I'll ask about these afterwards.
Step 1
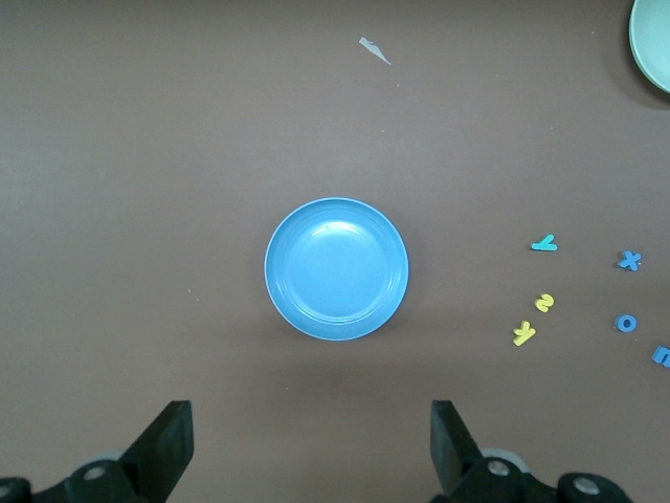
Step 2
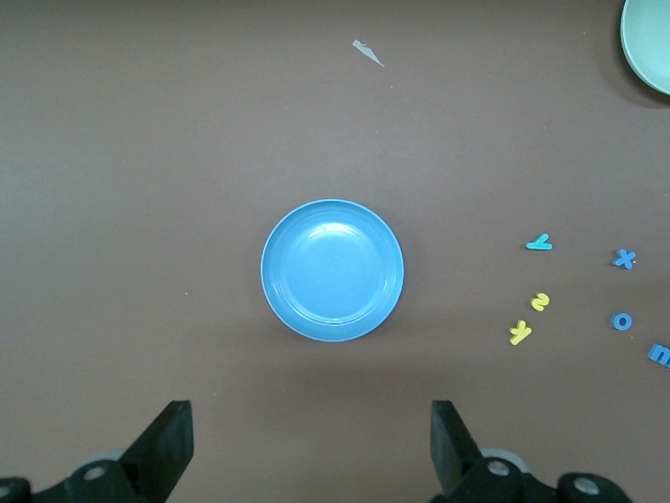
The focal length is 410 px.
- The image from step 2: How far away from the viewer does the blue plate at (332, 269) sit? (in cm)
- 57.5cm
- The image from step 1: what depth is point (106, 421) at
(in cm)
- 61.0cm
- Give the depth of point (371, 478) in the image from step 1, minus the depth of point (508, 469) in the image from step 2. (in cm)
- 49.8cm
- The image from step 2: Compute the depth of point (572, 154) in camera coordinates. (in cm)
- 56.0cm
